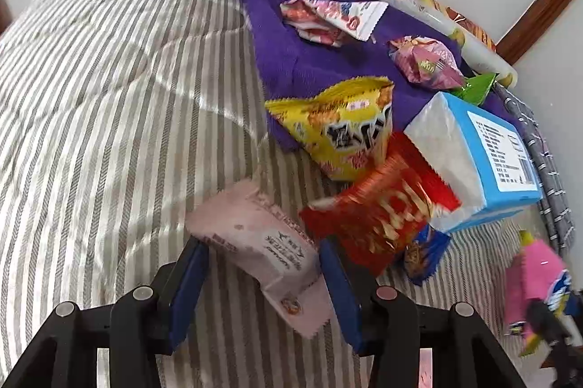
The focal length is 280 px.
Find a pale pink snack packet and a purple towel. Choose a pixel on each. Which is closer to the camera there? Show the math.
Pale pink snack packet: pixel (265, 245), depth ≈ 11.4 cm
Purple towel: pixel (296, 48), depth ≈ 15.7 cm
Depths: 11.4 < 15.7
Closer: pale pink snack packet
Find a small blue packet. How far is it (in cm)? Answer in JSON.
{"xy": [426, 254], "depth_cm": 14.1}
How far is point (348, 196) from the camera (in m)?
0.129
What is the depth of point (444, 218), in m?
0.155
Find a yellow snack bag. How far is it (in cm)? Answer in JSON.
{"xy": [341, 128], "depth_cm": 13.5}
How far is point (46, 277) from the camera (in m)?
0.091
